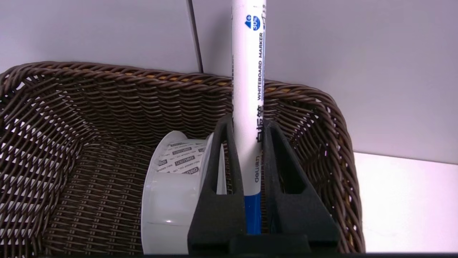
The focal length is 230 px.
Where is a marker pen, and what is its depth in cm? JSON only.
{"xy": [249, 71], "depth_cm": 10.8}
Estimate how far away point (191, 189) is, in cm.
14.5
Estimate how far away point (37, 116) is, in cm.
22.3
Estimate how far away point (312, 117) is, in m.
0.193
